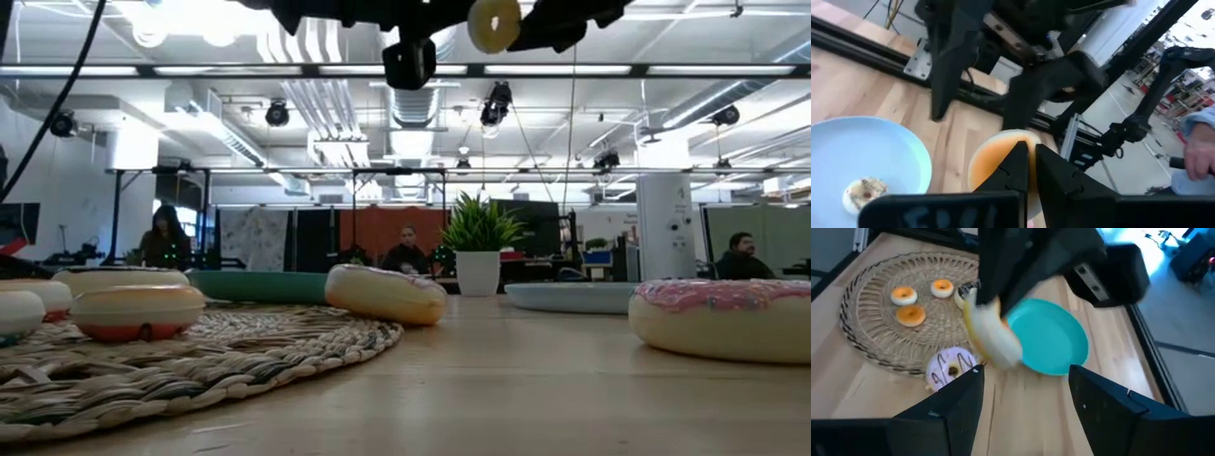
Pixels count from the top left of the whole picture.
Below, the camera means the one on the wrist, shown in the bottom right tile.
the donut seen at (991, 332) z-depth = 97 mm.
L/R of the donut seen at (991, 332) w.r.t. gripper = Left.
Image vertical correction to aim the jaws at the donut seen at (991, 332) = Up.
